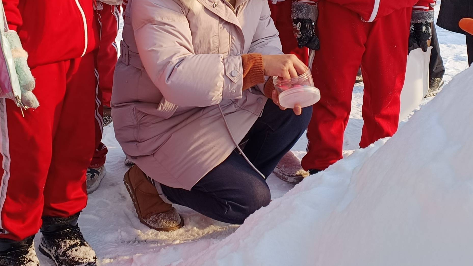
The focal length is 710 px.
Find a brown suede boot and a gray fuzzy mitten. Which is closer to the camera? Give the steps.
Brown suede boot: at (150, 202), depth ~ 194.8 cm
Gray fuzzy mitten: at (23, 71), depth ~ 151.2 cm
Comparison: 151.2 < 194.8
Closer to the camera: gray fuzzy mitten
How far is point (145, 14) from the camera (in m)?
1.76
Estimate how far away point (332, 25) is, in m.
2.16
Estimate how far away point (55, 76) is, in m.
1.70
